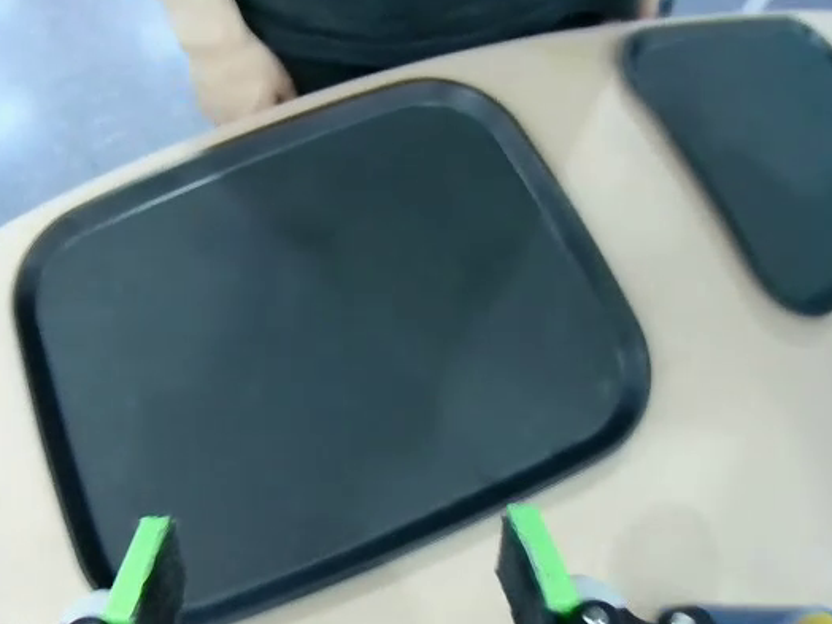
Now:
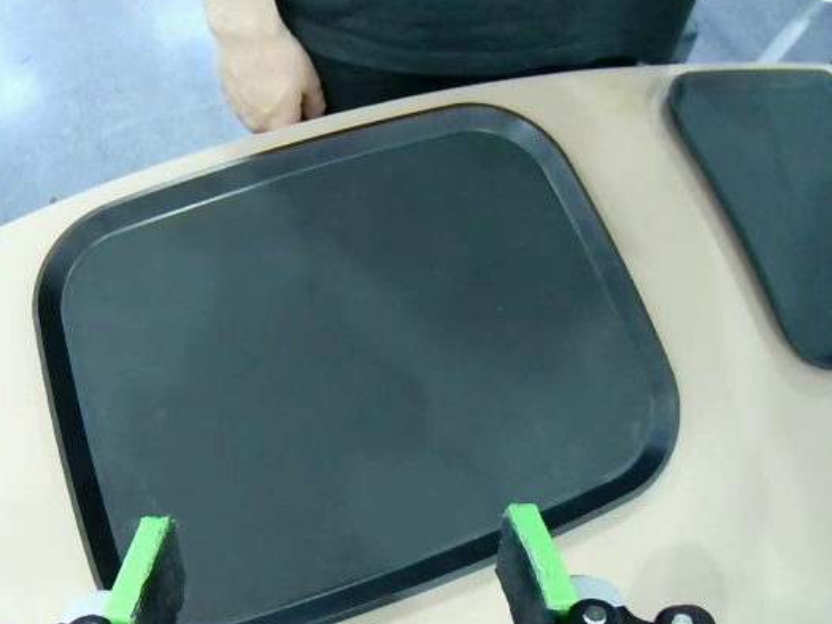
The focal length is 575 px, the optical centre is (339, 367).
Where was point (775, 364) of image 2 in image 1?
[754, 313]
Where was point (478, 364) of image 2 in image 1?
[438, 332]
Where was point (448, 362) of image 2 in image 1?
[407, 333]
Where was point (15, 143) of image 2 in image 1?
[8, 165]
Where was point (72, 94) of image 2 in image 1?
[60, 112]
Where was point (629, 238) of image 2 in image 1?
[589, 198]
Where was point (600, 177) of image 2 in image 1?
[556, 139]
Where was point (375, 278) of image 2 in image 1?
[331, 257]
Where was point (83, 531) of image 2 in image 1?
[66, 519]
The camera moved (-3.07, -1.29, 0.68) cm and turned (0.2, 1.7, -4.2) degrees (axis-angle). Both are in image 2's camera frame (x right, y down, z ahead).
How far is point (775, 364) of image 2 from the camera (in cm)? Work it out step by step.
Same point in image 1: (754, 313)
Lens distortion: too large to triangulate
Estimated depth: about 32.4 cm
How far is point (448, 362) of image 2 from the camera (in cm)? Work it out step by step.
Same point in image 1: (407, 333)
Lens distortion: small
Corrected for the turn = (407, 333) rotated by (-0.2, -1.7, 4.2) degrees = (392, 340)
Parallax in x = 392 - 448 = -56 px
Pixels from centre = 392 - 339 = 53 px
Depth = (focal length * move right - pixels from centre * move ahead) / parallax = (575 * (-3.07) - 53 * 0.68) / (-56) = (-1765.25 - 36.04) / (-56) = -1801.29 / (-56) = 32.2 cm
